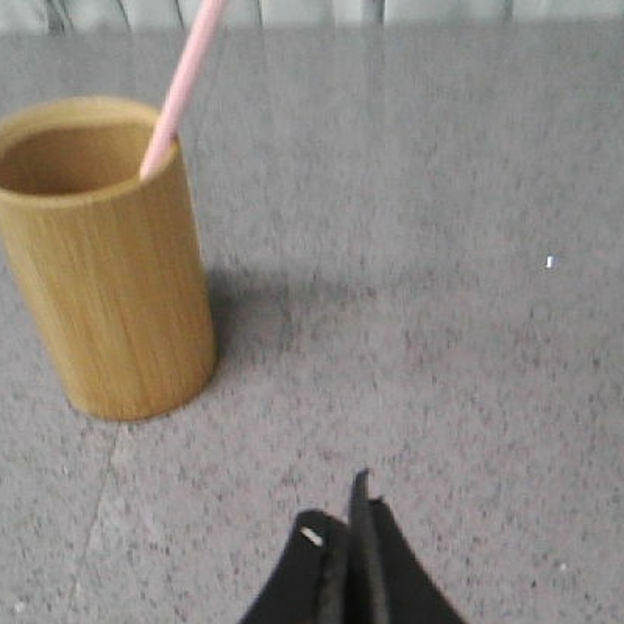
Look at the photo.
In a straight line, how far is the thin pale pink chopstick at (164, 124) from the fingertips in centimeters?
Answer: 23.4 centimeters
